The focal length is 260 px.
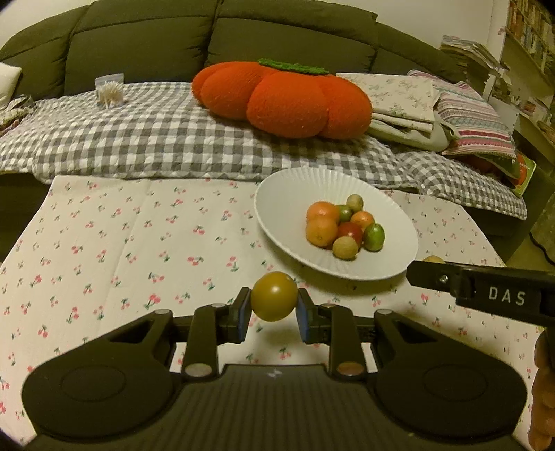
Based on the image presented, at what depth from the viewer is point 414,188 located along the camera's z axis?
43.5 centimetres

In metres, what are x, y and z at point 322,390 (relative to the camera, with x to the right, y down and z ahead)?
(0.012, 0.037, 0.053)

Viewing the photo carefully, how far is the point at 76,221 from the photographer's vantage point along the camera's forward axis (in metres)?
0.274

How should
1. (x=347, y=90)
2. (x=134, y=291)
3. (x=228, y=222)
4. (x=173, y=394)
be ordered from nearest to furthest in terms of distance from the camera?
(x=173, y=394) < (x=134, y=291) < (x=228, y=222) < (x=347, y=90)

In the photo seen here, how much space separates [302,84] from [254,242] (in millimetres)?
274

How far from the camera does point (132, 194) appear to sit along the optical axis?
33.2cm

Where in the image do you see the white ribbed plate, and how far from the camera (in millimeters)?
(295, 194), 352 millimeters

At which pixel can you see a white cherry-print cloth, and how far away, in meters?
(121, 243), 0.264 meters

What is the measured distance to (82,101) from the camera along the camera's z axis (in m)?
0.536

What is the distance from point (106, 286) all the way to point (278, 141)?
336 mm

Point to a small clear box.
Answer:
(110, 88)

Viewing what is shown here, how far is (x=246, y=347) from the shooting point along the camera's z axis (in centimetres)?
20.5

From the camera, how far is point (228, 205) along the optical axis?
0.338 metres

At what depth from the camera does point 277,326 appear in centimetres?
22.4

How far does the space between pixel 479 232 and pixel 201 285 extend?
0.503 m

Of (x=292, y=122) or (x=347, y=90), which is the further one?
(x=347, y=90)

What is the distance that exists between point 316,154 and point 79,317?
1.353 feet

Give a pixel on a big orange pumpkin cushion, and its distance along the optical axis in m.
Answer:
(284, 97), 0.354 m

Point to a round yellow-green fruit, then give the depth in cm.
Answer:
(274,297), 13.9 cm

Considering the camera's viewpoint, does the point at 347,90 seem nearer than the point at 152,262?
No

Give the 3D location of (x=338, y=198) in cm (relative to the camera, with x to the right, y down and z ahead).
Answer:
(9.4, -5.1, 37.3)

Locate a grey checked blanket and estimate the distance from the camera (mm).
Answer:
[156, 132], 365 mm

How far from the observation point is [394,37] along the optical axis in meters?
0.724
